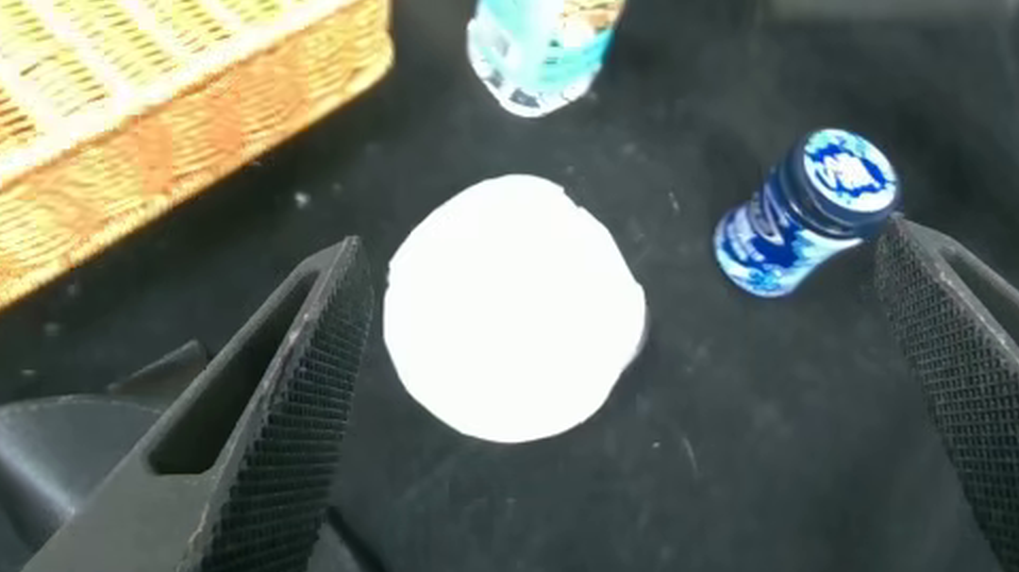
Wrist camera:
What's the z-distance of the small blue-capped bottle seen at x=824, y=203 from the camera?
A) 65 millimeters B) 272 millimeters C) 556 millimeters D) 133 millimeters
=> B)
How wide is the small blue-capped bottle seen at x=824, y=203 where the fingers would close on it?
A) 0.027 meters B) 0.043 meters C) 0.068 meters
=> B)
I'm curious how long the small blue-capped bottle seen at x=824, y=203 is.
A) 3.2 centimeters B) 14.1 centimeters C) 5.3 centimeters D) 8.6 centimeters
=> D)
